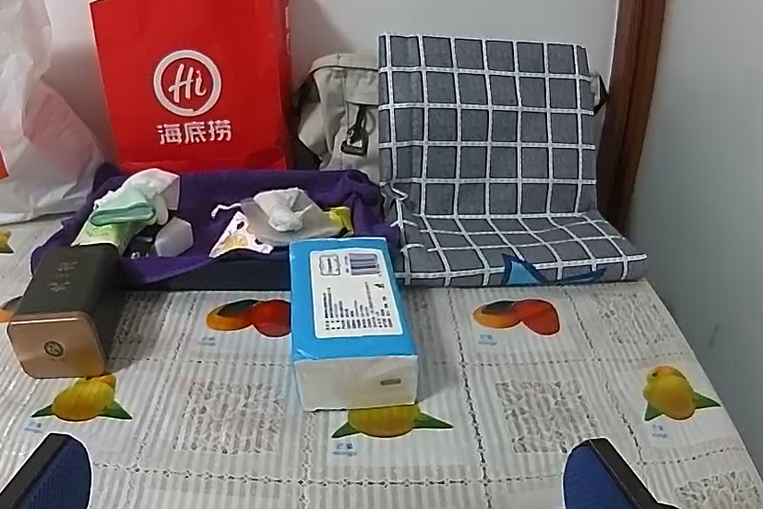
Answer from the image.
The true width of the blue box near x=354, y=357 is 8.6 centimeters.
